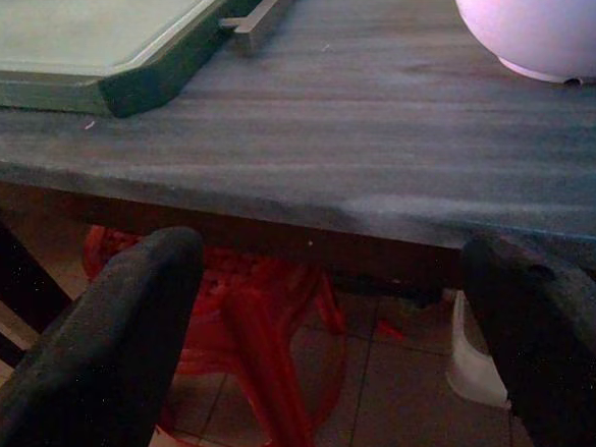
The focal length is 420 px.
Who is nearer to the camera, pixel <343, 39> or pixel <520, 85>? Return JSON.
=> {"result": "pixel <520, 85>"}
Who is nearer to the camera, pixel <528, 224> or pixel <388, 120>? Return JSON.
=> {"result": "pixel <528, 224>"}
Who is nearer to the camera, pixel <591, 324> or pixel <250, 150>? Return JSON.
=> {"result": "pixel <591, 324>"}
